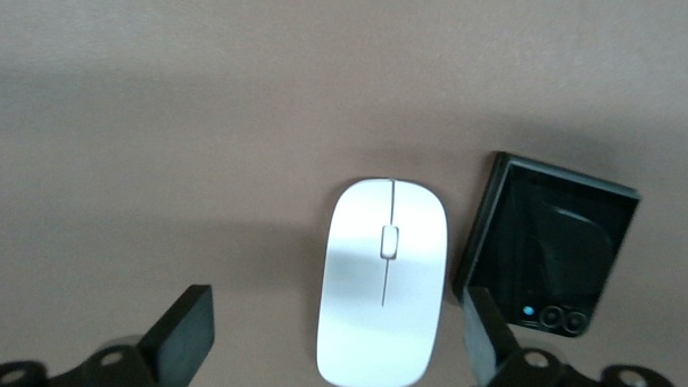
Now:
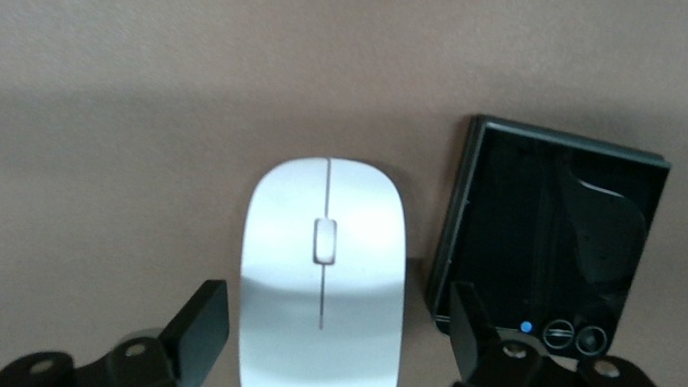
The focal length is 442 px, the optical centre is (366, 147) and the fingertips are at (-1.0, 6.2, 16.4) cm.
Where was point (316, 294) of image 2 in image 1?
[381, 279]
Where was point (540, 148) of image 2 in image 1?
[548, 181]
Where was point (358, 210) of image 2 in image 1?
[415, 220]
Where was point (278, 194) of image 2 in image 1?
[356, 203]
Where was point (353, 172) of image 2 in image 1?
[411, 192]
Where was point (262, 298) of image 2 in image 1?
[340, 279]
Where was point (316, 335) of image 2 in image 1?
[379, 310]
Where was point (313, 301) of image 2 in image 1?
[378, 284]
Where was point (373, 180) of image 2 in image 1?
[426, 199]
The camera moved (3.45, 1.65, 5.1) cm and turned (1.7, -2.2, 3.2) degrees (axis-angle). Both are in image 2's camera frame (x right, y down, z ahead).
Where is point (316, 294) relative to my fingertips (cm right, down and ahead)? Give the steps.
Match in image 1: (381, 279)
Lens distortion: small
Without the rotation = (381, 279) rotated by (-1.7, 2.2, -3.2) degrees = (406, 292)
Parallax in x = 406 − 316 = 90 px
Pixels from centre = 406 − 366 = 40 px
Depth = (focal length × move right − pixels from centre × move ahead) / parallax = (442 × 3.45 − 40 × 5.1) / 90 = (1524.9 − 204) / 90 = 1320.9 / 90 = 14.7 cm
Right of the camera = (x − centre x) × depth / focal length = (316 − 366) × 14.7 / 442 = -1.7 cm
Down from the camera = (y − centre y) × depth / focal length = (294 − 147) × 14.7 / 442 = 4.9 cm
Offset = (right, down, depth) − fingertips = (-1.7, 4.9, 14.7) − (-1.0, 6.2, 16.4) = (-0.7, -1.3, -1.7) cm
Between the fingers? maybe
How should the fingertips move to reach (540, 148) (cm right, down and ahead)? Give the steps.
Match in image 1: (548, 181)
Lens distortion: small
Without the rotation = (548, 181) rotated by (-1.7, 2.2, -3.2) degrees = (571, 184)
Parallax in y = 184 − 148 = 36 px
Pixels from centre = 184 − 147 = 37 px
Depth = (focal length × move down − pixels from centre × move ahead) / parallax = (442 × 1.65 − 37 × 5.1) / 36 = (729.3 − 188.7) / 36 = 540.6 / 36 = 15.0 cm
Right of the camera = (x − centre x) × depth / focal length = (540 − 366) × 15.0 / 442 = 5.9 cm
Down from the camera = (y − centre y) × depth / focal length = (148 − 147) × 15.0 / 442 = 0.0 cm
Offset = (right, down, depth) − fingertips = (5.9, 0.0, 15.0) − (-1.0, 6.2, 16.4) = (6.9, -6.2, -1.4) cm
Between the fingers? no
